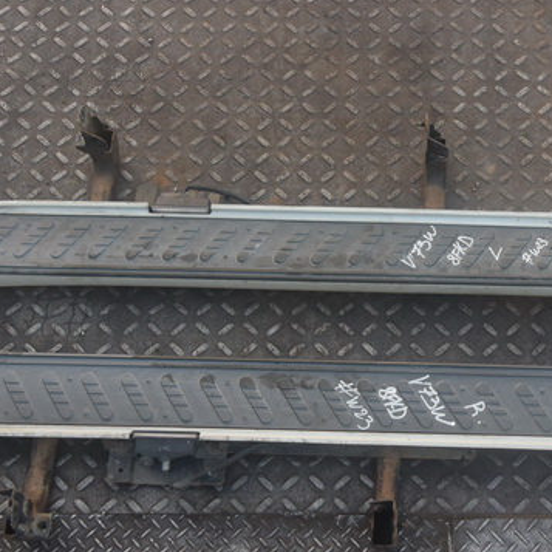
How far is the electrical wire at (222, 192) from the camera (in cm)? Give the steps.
Endpoints: (186, 185), (251, 202)
Actual span ≈ 11.8 cm
Apparent span = √((251 - 186)² + (202 - 185)²) = 67 px
Focal length ≈ 1000 px
Depth = focal length × actual span / apparent span = 1000 × 11.8 / 67 = 176.1 cm
